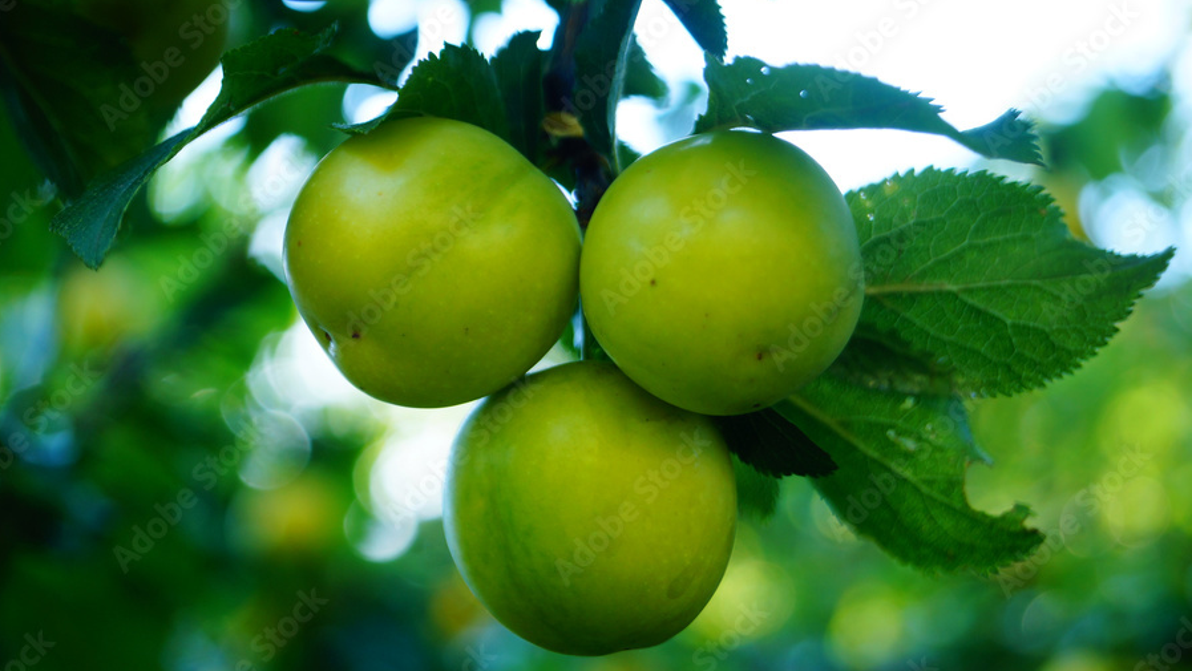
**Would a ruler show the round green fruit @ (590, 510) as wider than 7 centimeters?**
No

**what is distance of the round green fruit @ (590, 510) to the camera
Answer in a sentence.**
The photo places the round green fruit @ (590, 510) at a depth of 18.6 centimeters.

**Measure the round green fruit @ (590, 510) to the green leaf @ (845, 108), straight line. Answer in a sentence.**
Measured point to point, the round green fruit @ (590, 510) and the green leaf @ (845, 108) are 6.2 centimeters apart.

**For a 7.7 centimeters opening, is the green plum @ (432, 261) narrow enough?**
Yes

